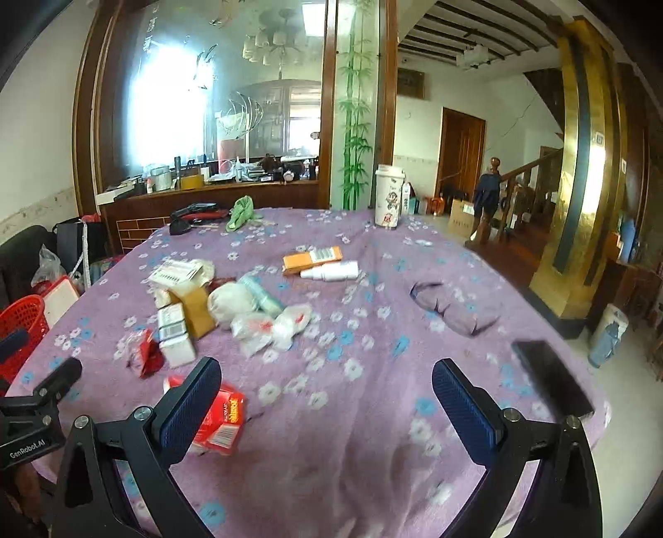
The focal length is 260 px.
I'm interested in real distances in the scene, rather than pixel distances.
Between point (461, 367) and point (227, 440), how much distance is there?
0.26 meters

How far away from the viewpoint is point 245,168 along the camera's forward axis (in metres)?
0.96

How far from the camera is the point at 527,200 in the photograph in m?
2.44

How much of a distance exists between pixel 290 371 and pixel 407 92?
16.095 ft

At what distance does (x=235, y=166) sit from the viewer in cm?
93.5

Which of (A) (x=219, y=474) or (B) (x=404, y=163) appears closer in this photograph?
(A) (x=219, y=474)

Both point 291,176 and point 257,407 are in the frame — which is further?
point 291,176

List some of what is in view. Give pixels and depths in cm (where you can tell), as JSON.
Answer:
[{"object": "red wrapper", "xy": [224, 418], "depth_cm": 19.1}, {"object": "white bottle", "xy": [336, 271], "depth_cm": 43.6}, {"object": "green cloth", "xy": [240, 211], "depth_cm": 69.6}, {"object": "tan box", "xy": [195, 306], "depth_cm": 27.1}, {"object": "black phone", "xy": [551, 376]}, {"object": "purple flowered cloth", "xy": [373, 435], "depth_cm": 19.2}]

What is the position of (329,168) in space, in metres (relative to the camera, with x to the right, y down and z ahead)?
(0.012, -0.475, 0.952)

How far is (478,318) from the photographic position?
1.130ft

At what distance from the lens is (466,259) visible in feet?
1.74

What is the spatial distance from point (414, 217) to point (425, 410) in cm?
75.2

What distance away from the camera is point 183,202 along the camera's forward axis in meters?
0.93

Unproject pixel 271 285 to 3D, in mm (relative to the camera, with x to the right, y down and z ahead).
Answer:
(-93, -1, 423)

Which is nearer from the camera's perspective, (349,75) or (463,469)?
(463,469)

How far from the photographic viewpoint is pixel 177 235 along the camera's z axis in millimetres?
639

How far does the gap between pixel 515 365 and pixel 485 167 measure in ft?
17.36

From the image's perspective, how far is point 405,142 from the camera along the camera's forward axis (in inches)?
150.84
